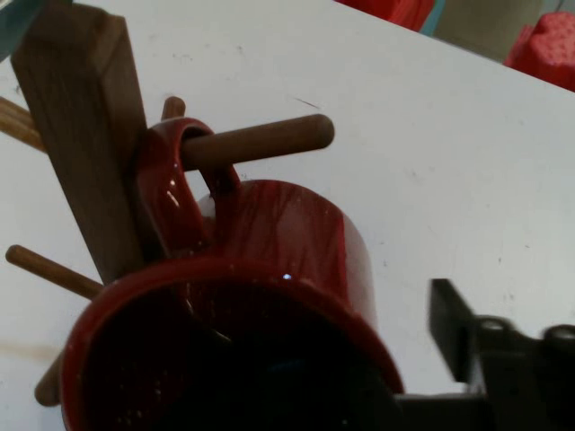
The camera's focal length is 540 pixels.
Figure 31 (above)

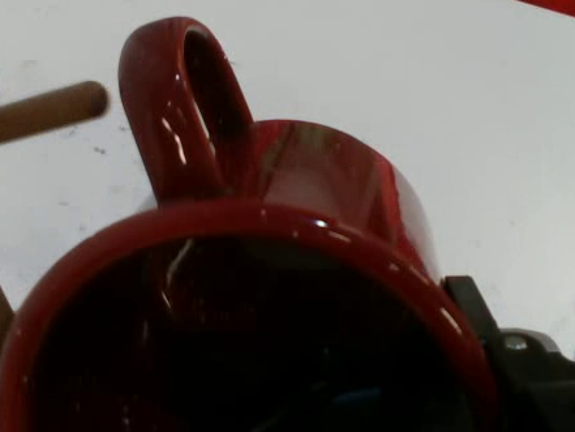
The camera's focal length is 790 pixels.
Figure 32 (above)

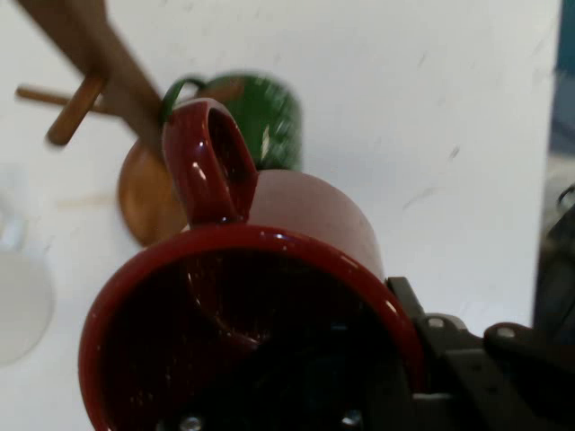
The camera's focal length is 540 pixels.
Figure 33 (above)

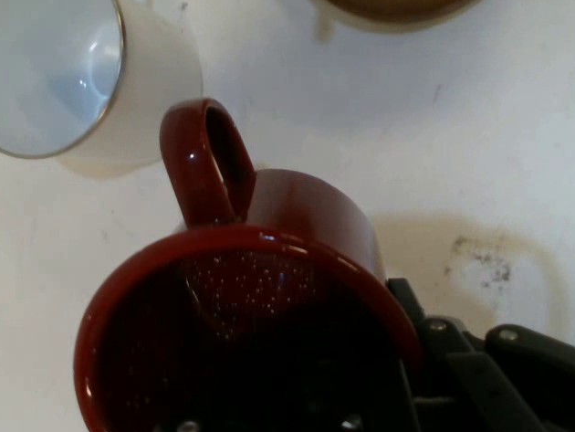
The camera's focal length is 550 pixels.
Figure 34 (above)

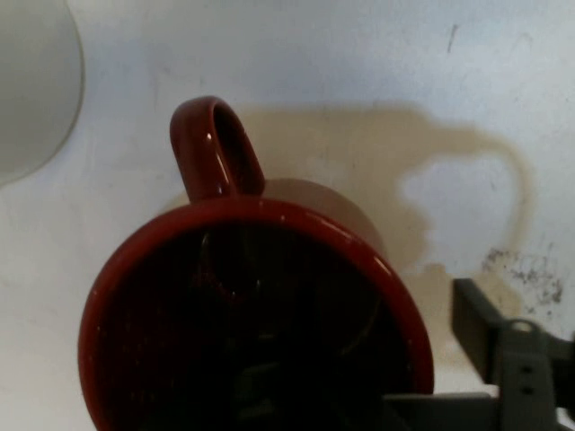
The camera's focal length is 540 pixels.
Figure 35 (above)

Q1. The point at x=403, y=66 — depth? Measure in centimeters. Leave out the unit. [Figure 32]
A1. 61

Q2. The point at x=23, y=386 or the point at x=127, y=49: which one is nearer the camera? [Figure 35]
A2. point at x=127, y=49

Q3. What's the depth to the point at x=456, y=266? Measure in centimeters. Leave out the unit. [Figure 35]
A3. 22

